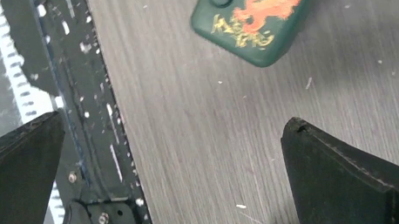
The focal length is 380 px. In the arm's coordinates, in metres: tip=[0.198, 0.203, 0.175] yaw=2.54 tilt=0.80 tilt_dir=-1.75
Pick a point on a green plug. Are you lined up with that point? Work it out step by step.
Green plug: at (251, 5)
Spot straight below the gripper: (254, 70)
Offset right in the image ≈ 0.015 m
Offset up in the image ≈ 0.048 m
Image right, in the arm's axes = (cos(yaw), sin(yaw)) = (cos(2.54), sin(2.54)) = (-0.824, 0.566)
Image up, in the arm's axes = (-sin(yaw), cos(yaw)) = (-0.566, -0.824)
Move = offset right · image right + offset up · image up = 0.015 · (-0.824, 0.566) + 0.048 · (-0.566, -0.824) = (-0.040, -0.031) m
New position = tip + move = (0.198, 0.203) + (-0.040, -0.031) = (0.158, 0.172) m
Distance to move = √((-0.040)² + (-0.031)²) = 0.051 m
Lined up (within 0.02 m)? 0.051 ≥ 0.02, so no
